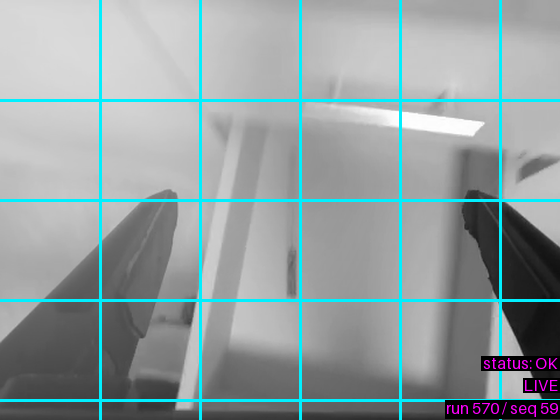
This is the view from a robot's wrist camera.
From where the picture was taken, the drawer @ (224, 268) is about 478 mm away.
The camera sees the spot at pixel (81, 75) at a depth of 382 mm.
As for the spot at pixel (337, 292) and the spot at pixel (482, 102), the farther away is the spot at pixel (337, 292).
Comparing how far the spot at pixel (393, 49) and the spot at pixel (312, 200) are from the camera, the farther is the spot at pixel (312, 200).
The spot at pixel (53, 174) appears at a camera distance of 1046 mm.
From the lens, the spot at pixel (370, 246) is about 574 mm away.
